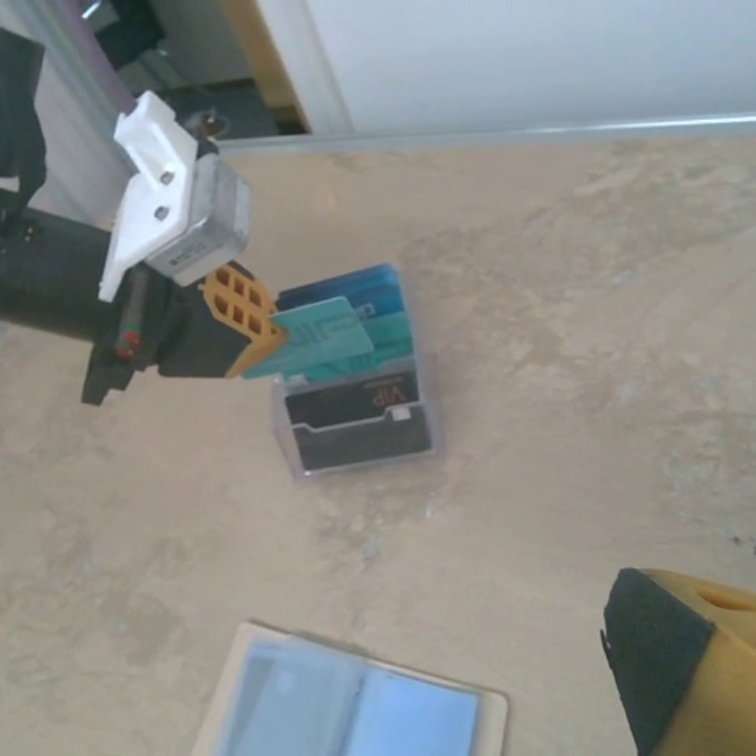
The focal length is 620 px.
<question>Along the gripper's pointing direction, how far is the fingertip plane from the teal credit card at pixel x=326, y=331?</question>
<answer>26.9 cm</answer>
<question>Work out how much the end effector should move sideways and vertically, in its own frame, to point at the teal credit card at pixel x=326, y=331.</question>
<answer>1.3 cm to the right, then 6.9 cm down</answer>
